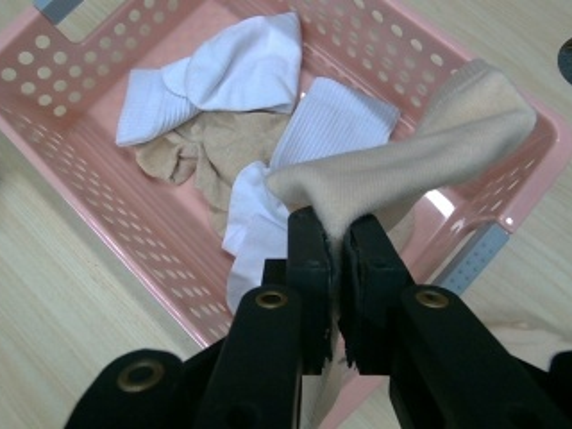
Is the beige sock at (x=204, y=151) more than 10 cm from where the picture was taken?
yes
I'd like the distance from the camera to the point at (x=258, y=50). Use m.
Somewhere near 0.292 m.
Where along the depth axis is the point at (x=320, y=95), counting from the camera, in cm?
Maybe 28.3 cm.
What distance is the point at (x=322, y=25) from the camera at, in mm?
I'd say 288 mm.
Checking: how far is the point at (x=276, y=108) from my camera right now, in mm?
It's 281 mm away.
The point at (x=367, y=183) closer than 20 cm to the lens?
yes
